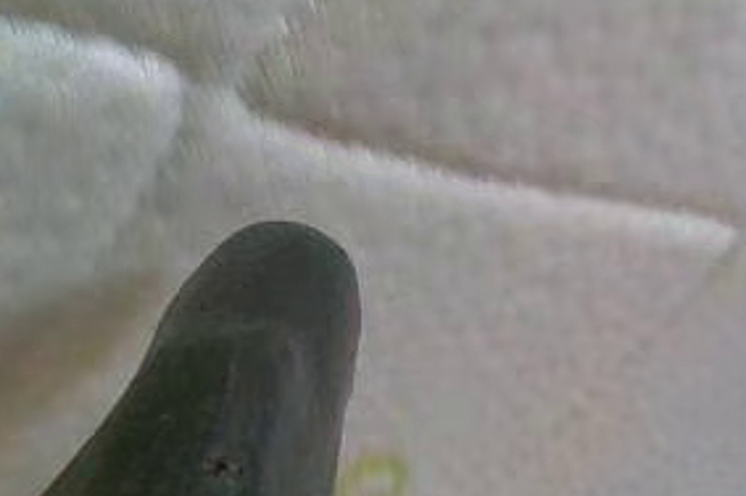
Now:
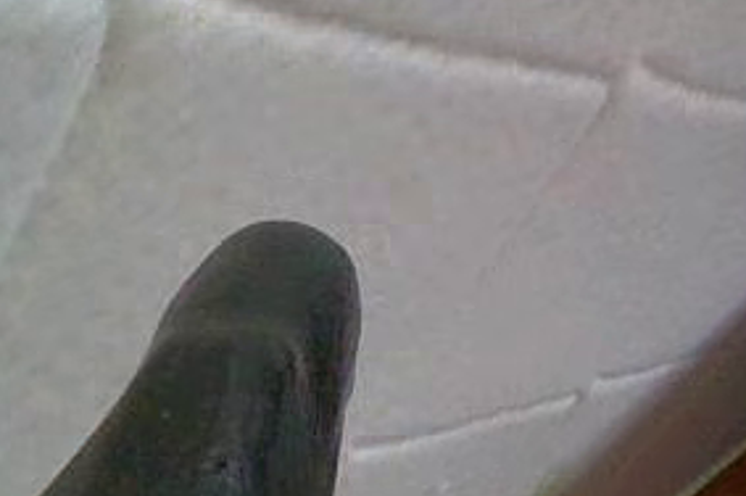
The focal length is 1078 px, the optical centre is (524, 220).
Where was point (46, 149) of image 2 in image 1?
[690, 289]
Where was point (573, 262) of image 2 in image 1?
out of view
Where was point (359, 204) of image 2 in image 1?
out of view
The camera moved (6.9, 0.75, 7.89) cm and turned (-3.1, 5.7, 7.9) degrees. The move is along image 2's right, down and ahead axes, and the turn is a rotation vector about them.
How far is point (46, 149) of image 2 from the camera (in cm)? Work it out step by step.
In image 1: (690, 289)
Lens distortion: small
With the camera's turn undone = (690, 289) rotated by (3.1, -5.7, -7.9) degrees = (585, 214)
Parallax in x = 585 - 46 = 539 px
Pixels from centre = 585 - 524 = 61 px
Depth = (focal length × move right - pixels from centre × move ahead) / parallax = (1078 × 6.9 - 61 × 7.89) / 539 = (7438.2 - 481.29) / 539 = 6956.91 / 539 = 12.9 cm
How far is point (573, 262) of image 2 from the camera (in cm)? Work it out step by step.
In image 1: out of view, so can't triangulate
Depth by eye ≈ 26.2 cm
